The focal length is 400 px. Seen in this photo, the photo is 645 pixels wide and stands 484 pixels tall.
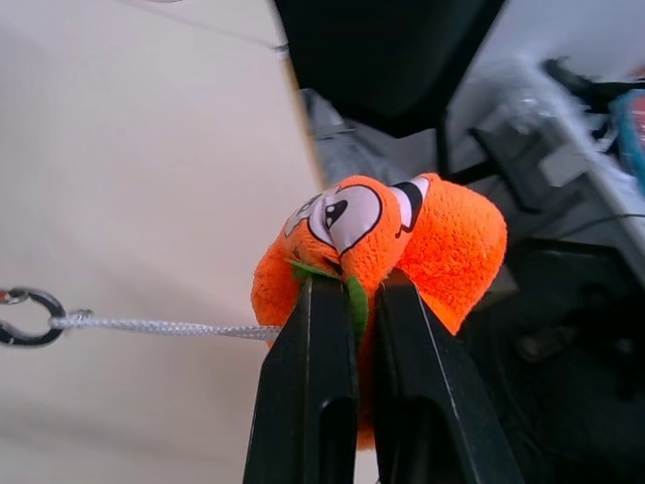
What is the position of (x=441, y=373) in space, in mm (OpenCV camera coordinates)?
(20, 21, 63)

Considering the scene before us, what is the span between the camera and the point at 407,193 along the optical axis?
3.93 inches

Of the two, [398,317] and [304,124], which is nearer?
[398,317]

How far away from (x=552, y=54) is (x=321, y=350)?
107.6 cm

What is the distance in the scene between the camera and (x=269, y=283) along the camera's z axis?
0.341 ft

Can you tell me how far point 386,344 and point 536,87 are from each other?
101.5 centimetres

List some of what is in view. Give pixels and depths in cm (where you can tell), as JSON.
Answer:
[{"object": "orange plush toy", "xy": [403, 243], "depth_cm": 8.9}, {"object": "metal ring", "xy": [22, 316]}, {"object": "thin white cord", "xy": [152, 325]}]

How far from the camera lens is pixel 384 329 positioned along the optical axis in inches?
2.80

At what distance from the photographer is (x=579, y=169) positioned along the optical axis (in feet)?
2.803

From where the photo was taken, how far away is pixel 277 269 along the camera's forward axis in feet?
0.334

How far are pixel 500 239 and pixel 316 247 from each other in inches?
2.06

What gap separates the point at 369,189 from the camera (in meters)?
0.095

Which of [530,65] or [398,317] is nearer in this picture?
[398,317]

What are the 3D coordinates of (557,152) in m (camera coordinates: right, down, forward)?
(0.536, -0.198, 0.879)

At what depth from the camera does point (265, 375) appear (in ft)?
0.217

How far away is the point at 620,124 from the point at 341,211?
101.4 cm

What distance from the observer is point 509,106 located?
36.64 inches

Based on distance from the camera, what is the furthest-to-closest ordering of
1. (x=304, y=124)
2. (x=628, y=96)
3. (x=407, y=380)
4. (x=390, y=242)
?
(x=628, y=96) → (x=304, y=124) → (x=390, y=242) → (x=407, y=380)
